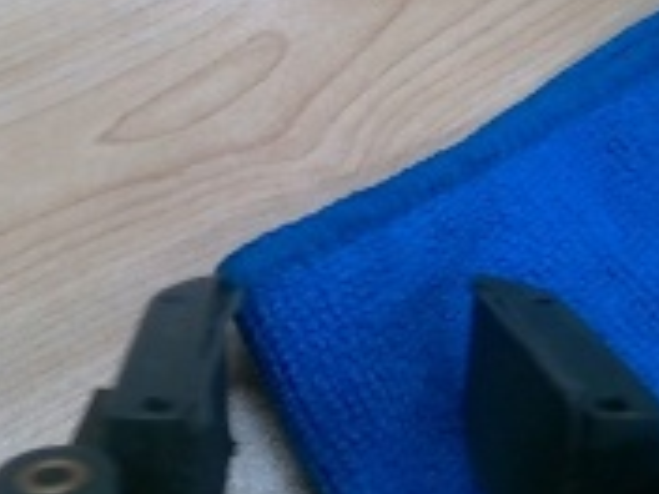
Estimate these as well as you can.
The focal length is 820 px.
**Is point (406, 248) more remote from the camera than point (252, 35)?**
No

**Please give distance of point (24, 125) from point (252, 76). No need to be exact.**
4 cm

**Which object lies further away from the lens, point (24, 125) or point (323, 469)?**
Point (24, 125)

**Along the viewing direction, how far away is point (252, 76)? No need to be exact.**
14 cm

**How far away does point (417, 278) sit from the point where this was shot? No need to be exact.**
10 cm

**Any idea how far point (323, 469) is from point (252, 35)? No need to be exact.**
8 cm

